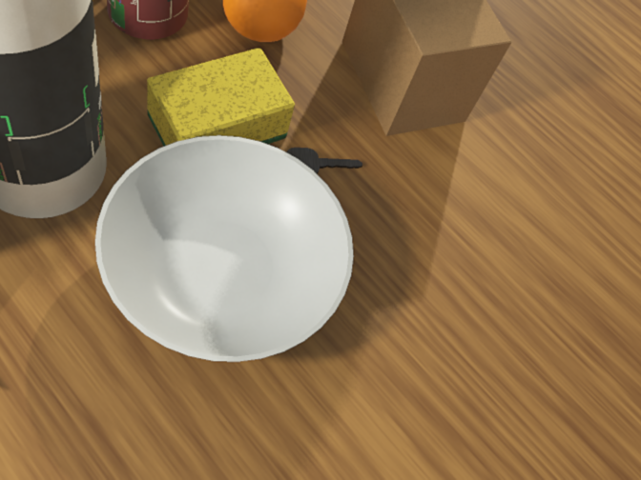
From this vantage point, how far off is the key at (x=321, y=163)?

Depth: 54.7 cm.

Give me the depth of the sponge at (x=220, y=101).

About 51.0 cm.

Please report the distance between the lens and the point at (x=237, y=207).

I'd say 51.1 cm.

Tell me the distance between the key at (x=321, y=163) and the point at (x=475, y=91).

roughly 12.8 cm

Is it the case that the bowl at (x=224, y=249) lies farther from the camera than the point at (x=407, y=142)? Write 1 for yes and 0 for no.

0

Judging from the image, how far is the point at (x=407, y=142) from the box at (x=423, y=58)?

About 8.7 cm.

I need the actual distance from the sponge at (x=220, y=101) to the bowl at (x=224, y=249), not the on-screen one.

Best guess: 10.3 cm.

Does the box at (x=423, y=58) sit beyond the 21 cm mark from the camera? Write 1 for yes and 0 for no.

1

